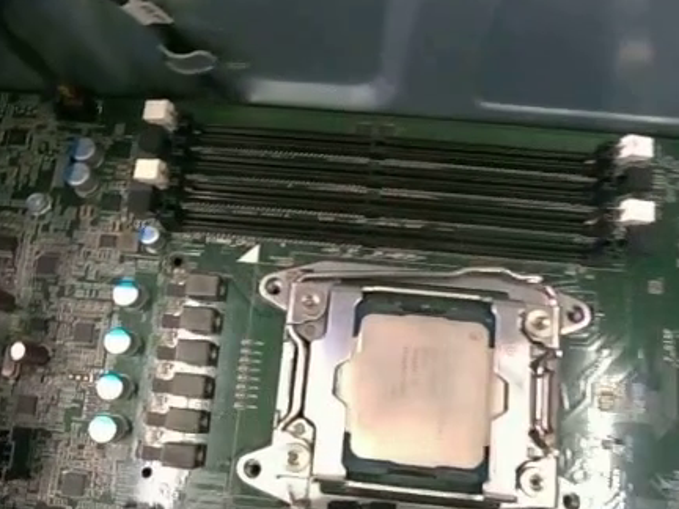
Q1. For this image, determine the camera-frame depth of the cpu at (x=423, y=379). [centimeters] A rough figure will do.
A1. 18

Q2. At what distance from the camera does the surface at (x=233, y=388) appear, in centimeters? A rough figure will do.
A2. 19

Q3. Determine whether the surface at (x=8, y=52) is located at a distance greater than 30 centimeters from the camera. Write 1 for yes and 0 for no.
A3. 0

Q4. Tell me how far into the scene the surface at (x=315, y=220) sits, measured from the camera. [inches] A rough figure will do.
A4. 8

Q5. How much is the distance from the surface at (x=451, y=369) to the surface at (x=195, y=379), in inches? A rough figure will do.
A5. 3

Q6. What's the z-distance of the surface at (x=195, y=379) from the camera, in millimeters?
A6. 183

